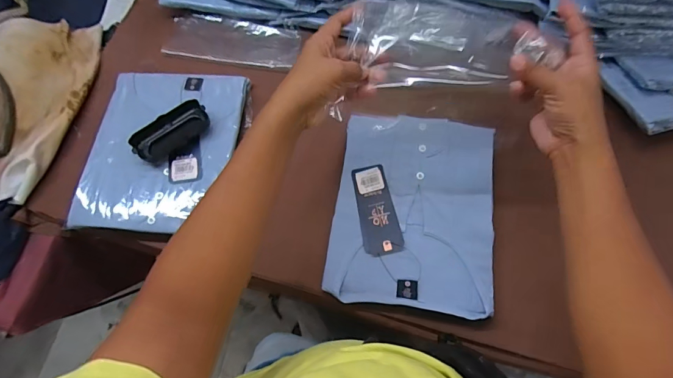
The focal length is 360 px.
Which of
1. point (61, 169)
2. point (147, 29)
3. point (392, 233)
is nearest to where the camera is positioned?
point (392, 233)

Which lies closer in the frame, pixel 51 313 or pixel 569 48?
pixel 569 48

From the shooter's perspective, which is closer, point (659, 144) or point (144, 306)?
point (144, 306)

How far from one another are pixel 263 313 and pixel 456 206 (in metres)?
1.02

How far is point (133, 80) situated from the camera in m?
0.60

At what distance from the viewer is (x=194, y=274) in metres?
0.28

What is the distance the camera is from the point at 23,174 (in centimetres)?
54.8

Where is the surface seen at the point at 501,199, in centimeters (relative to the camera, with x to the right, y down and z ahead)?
(23.3, 1.5, 51.2)

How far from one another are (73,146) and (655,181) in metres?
0.91

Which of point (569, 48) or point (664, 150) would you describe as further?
point (664, 150)

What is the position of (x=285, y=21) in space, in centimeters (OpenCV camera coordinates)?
(-8.9, -29.2, 63.3)

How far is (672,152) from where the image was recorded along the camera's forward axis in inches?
20.70

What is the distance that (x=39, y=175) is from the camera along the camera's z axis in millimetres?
564

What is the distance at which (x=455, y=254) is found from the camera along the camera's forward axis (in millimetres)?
464

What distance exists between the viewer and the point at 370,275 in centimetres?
46.8

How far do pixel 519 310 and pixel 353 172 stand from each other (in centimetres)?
28.2

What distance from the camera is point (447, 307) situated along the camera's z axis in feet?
1.47

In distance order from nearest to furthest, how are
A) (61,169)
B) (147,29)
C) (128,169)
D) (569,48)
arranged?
(569,48) → (128,169) → (61,169) → (147,29)

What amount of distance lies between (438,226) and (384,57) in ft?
0.73

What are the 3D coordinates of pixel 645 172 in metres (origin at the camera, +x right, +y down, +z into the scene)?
(0.457, -0.025, 0.538)

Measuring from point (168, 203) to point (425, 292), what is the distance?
0.37 metres

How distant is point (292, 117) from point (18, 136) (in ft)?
1.92

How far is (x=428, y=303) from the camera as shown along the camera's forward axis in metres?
0.45
